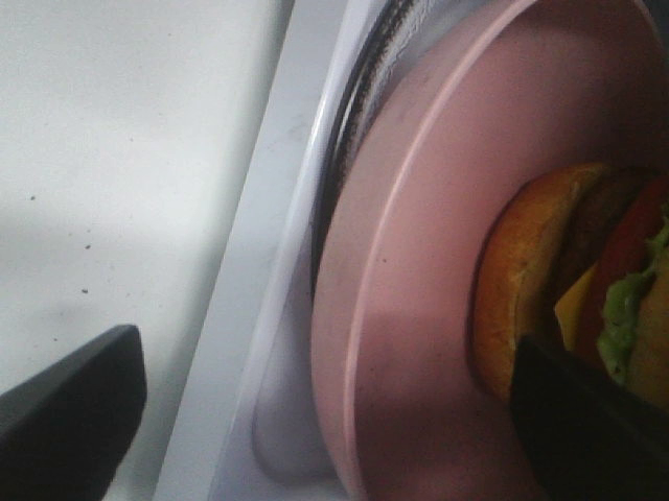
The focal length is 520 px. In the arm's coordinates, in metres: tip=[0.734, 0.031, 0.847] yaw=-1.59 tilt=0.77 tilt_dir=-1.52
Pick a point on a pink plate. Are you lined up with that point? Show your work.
Pink plate: at (429, 219)
Where the gripper would land if it went straight down: (164, 271)
Offset right in the image ≈ 0.074 m
Offset up in the image ≈ 0.014 m
Image right, in the arm's axes = (cos(yaw), sin(yaw)) = (cos(-1.59), sin(-1.59)) = (-0.019, -1.000)
Image up, in the arm's axes = (-sin(yaw), cos(yaw)) = (1.000, -0.019)
Move = offset right × image right + offset up × image up = 0.074 × (-0.019, -1.000) + 0.014 × (1.000, -0.019) = (0.013, -0.074) m
Goal = tip + move = (0.734, 0.031) + (0.013, -0.074) = (0.747, -0.043) m
Length of the move = √(0.013² + (-0.074)²) = 0.075 m
Lined up (within 0.02 m)? 0.075 ≥ 0.02, so no
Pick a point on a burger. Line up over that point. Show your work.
Burger: at (591, 266)
Where the gripper would land if it went straight down: (164, 271)
Offset right in the image ≈ 0.100 m
Offset up in the image ≈ 0.004 m
Image right, in the arm's axes = (cos(yaw), sin(yaw)) = (cos(-1.59), sin(-1.59)) = (-0.019, -1.000)
Image up, in the arm's axes = (-sin(yaw), cos(yaw)) = (1.000, -0.019)
Move = offset right × image right + offset up × image up = 0.100 × (-0.019, -1.000) + 0.004 × (1.000, -0.019) = (0.002, -0.100) m
Goal = tip + move = (0.734, 0.031) + (0.002, -0.100) = (0.736, -0.069) m
Length of the move = √(0.002² + (-0.100)²) = 0.100 m
Lined up already (within 0.02 m)? 0.100 ≥ 0.02, so no
